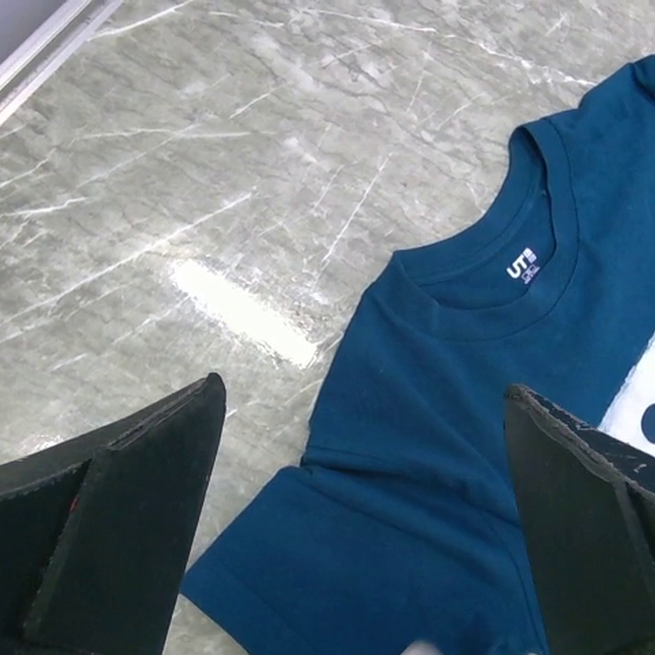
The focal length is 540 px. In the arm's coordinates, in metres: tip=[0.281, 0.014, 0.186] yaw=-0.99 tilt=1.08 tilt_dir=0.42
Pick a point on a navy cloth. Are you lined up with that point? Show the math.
Navy cloth: pixel (635, 279)
Where the gripper would land if it went straight down: (292, 410)
Gap right in the picture ≈ 0.237 m
Gap up in the picture ≈ 0.097 m
Picture right, in the arm's axes = (cos(yaw), sin(yaw)) = (cos(-0.99), sin(-0.99)) = (0.549, -0.836)
Picture up, in the arm's axes = (-sin(yaw), cos(yaw)) = (0.836, 0.549)
Move = gap right · picture right + gap up · picture up = 0.237 · (0.549, -0.836) + 0.097 · (0.836, 0.549) = (0.211, -0.145) m
Target = tip + move = (0.281, 0.014) + (0.211, -0.145) = (0.492, -0.131) m
Distance to move = √(0.211² + (-0.145)²) = 0.256 m
Lined up (within 0.02 m)? 0.256 ≥ 0.02, so no
